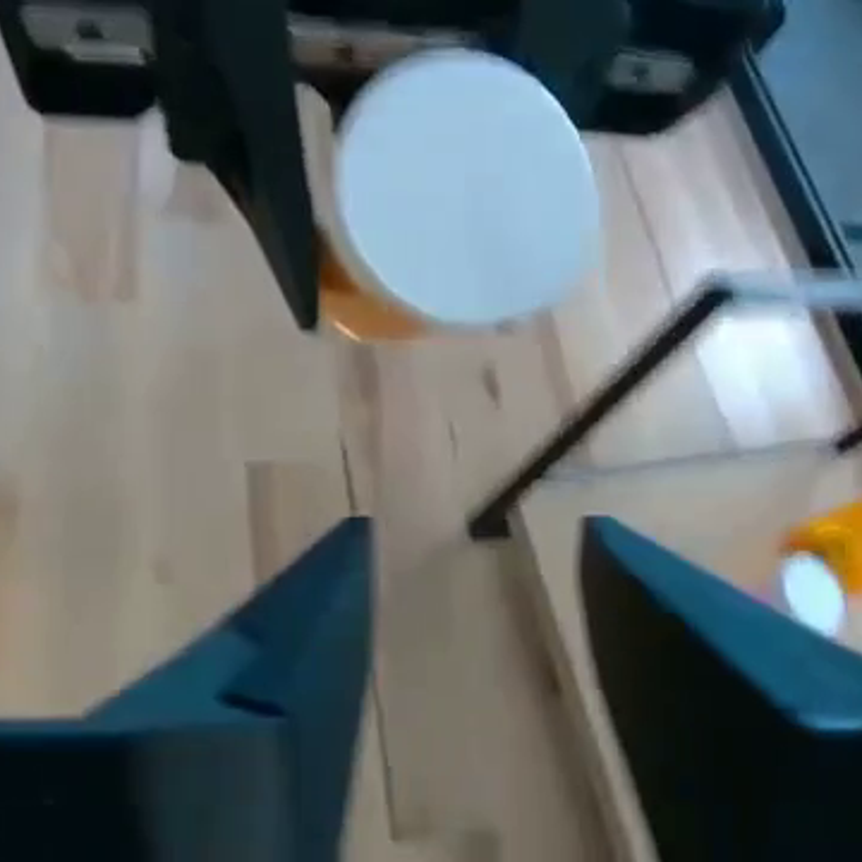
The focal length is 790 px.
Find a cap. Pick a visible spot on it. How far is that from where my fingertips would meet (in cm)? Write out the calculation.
Where the fingertips would meet: pixel (500, 568), depth ≈ 10.9 cm
Cap: pixel (463, 187), depth ≈ 12.7 cm
Ahead = object depth - fingertip depth = 12.7 - 10.9 = 1.8 cm
Right of the fingertips ≈ -0.4 cm
Down from the fingertips ≈ -5.8 cm
Total distance = sqrt(ahead^2 + right^2 + down^2) = sqrt(1.8^2 + (-0.4)^2 + (-5.8)^2) = 6.1 cm
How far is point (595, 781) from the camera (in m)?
0.324
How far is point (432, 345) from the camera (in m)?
0.398
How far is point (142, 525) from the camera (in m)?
0.309
